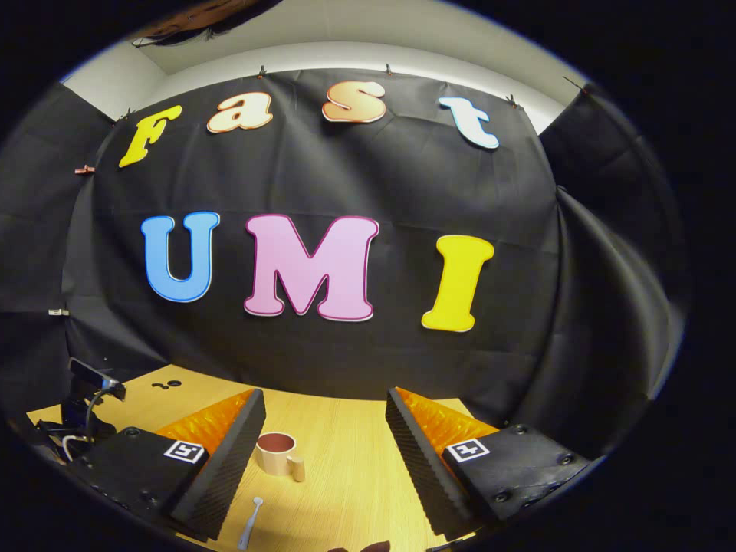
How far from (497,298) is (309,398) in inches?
27.00

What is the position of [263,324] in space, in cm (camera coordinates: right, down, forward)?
(-28.7, 15.5, 62.7)

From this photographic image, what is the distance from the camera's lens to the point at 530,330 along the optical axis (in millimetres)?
695

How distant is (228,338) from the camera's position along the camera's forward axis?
62.6cm

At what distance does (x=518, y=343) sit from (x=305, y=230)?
79.0cm

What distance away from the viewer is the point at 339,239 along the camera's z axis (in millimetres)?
617

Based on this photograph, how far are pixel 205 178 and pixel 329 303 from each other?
56.1cm

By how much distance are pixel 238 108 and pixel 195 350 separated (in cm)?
97.4

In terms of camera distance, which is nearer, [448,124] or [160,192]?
[160,192]

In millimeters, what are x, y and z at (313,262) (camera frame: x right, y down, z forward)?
(-138, -39, 613)

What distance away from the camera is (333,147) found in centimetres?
61.3

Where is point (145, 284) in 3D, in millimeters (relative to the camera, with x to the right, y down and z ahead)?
(-702, 24, 546)

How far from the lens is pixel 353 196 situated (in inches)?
24.54

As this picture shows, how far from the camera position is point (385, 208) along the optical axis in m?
0.63

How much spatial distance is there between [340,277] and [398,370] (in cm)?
35.7

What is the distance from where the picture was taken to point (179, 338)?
63.2 cm

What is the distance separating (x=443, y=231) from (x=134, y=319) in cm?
104.7

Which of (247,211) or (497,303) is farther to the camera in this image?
(497,303)

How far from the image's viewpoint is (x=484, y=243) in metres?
0.66

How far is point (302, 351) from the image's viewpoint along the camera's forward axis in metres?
0.65

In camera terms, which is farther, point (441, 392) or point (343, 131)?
point (441, 392)
